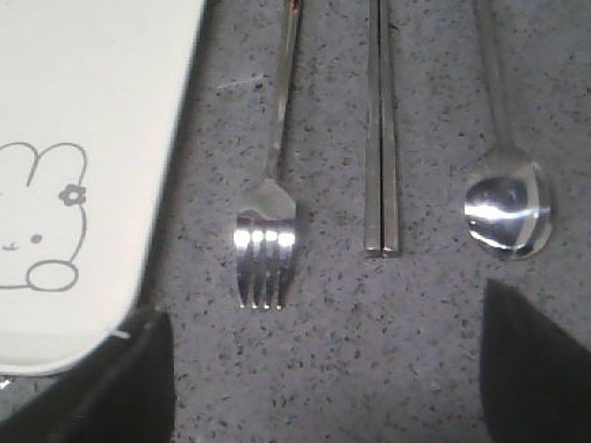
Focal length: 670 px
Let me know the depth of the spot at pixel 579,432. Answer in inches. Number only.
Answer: 3.2
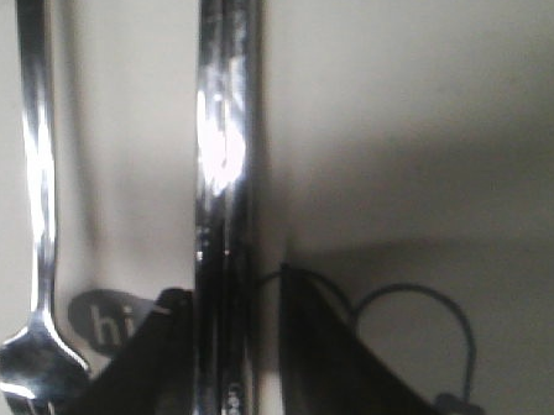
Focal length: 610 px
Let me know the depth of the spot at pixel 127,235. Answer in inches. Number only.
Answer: 5.2
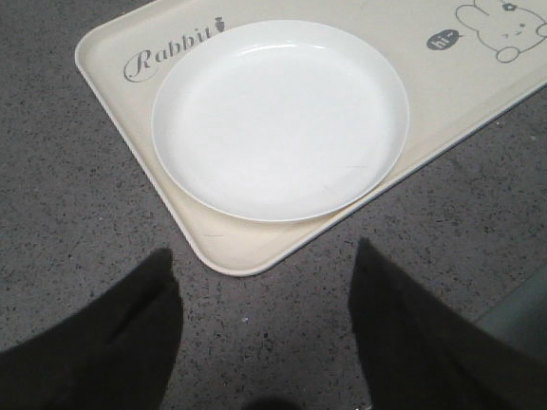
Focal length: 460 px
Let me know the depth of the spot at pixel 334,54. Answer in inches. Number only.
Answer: 14.5
